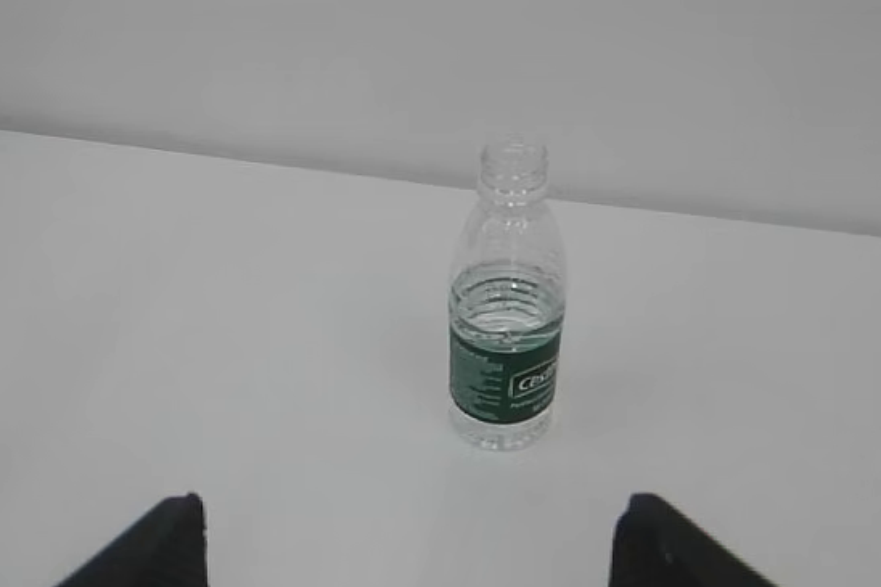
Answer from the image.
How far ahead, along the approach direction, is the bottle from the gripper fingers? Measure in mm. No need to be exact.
251 mm in the pointing direction.
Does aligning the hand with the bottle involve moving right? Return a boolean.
True
